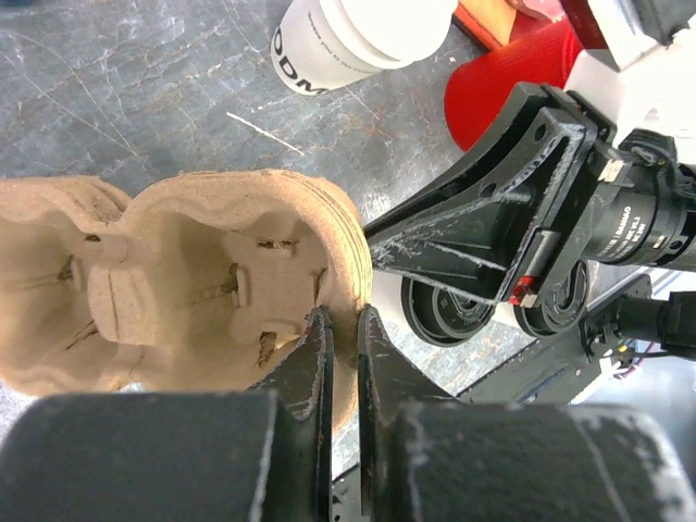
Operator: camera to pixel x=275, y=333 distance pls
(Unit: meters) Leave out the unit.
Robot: 0.195
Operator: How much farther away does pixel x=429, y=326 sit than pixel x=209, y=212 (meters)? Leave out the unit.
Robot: 0.136
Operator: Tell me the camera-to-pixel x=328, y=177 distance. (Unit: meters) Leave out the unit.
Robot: 0.379
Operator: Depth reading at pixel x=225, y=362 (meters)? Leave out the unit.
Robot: 0.187
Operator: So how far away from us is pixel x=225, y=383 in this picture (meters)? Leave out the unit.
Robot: 0.179
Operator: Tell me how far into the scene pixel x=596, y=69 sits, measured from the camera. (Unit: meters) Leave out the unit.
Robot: 0.184
